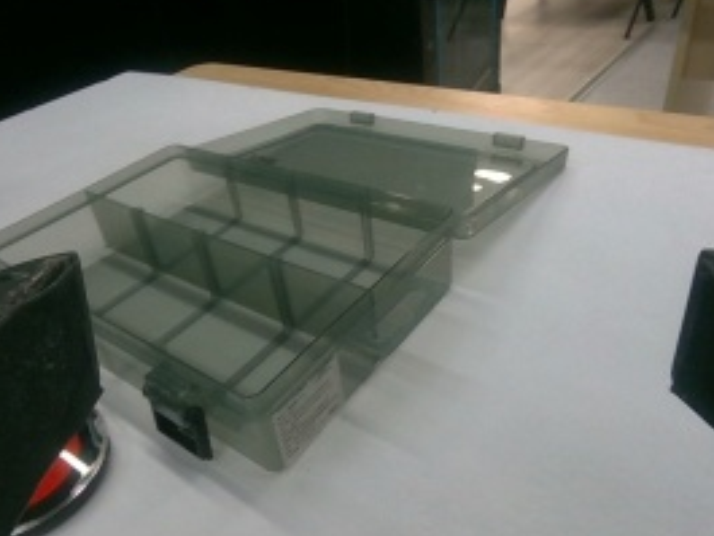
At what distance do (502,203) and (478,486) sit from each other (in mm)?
155

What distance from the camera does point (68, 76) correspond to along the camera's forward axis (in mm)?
929

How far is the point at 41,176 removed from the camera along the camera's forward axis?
1.515 ft

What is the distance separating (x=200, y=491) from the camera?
200mm

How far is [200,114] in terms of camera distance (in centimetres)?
53.5

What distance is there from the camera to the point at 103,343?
23.9 cm

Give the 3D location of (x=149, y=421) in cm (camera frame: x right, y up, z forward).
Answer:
(-8.3, -6.2, 23.0)

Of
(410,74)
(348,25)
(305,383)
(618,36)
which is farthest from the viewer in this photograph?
(618,36)

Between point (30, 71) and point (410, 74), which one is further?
point (410, 74)

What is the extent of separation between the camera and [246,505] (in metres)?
0.193

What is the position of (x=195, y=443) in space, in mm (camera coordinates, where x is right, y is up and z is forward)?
(-58, -63, 205)

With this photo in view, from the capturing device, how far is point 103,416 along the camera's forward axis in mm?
234

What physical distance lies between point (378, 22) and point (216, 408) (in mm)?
1473

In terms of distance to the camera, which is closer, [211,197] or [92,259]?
[92,259]

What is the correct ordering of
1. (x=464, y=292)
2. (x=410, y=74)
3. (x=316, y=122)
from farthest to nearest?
(x=410, y=74) → (x=316, y=122) → (x=464, y=292)

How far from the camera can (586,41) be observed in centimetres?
274.5

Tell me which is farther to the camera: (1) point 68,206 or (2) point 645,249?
(1) point 68,206

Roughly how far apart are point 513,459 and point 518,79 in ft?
8.210

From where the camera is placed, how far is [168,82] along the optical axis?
2.124ft

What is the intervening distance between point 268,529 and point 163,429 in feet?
0.191

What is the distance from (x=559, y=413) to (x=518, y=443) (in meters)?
0.021

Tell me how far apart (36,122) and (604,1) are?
347.2 cm

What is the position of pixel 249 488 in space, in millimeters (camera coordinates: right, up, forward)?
(-37, -76, 199)
